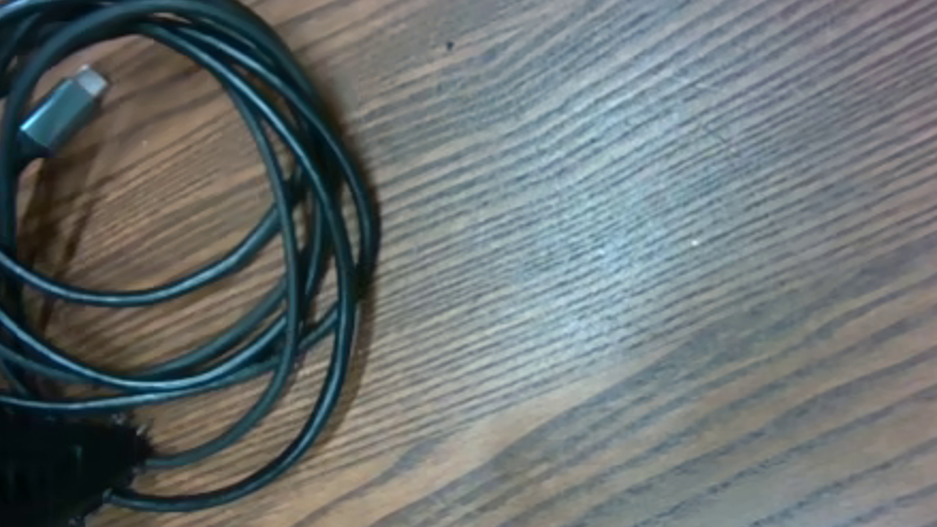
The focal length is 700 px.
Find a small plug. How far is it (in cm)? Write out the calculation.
Location: (65, 112)
Endpoints: (26, 151), (101, 75)
Size in the image = √((101 − 26)² + (151 − 75)²) = 107 px
Actual size ≈ 3.2 cm
Distance from the camera = focal length × actual size / size in the image = 700 × 3.2 / 107 = 20.9 cm
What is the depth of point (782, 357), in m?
0.173
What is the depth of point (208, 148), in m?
0.205
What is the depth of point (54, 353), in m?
0.205
